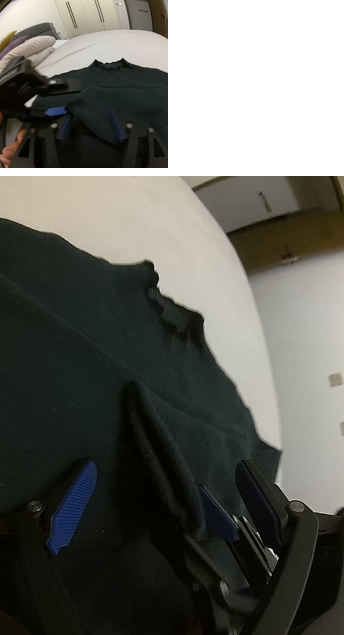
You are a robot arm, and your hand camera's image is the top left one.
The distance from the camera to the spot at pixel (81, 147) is 9.2 cm.
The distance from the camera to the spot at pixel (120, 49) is 34.7 cm.
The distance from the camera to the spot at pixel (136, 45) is 34.8 cm.
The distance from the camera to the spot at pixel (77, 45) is 65.7 cm.
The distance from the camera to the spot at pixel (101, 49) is 40.9 cm.
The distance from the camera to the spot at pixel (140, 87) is 13.6 cm.
